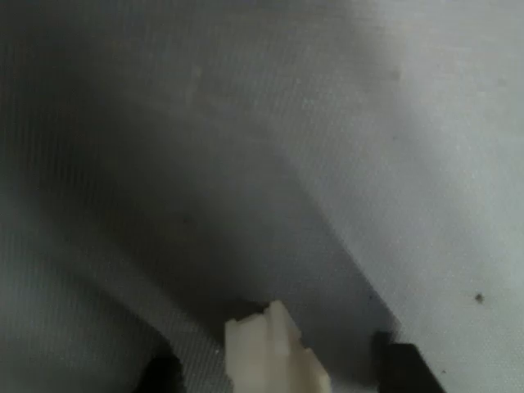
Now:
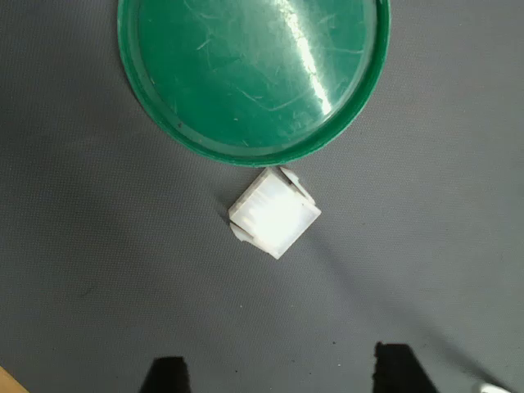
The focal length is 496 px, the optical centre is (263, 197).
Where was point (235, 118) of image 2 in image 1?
out of view
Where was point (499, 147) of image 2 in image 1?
out of view
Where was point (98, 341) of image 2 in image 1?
out of view
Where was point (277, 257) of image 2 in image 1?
out of view
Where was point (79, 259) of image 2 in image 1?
out of view
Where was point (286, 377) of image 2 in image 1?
out of view
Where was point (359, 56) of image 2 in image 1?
out of view
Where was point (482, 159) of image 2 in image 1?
out of view
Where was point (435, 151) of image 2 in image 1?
out of view
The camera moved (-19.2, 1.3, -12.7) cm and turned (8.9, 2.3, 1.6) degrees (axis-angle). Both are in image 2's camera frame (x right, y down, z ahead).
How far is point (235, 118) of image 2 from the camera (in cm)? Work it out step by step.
In image 1: out of view, so can't triangulate
Depth ≈ 17.1 cm
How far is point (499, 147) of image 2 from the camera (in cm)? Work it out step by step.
In image 1: out of view, so can't triangulate
Depth ≈ 19.2 cm
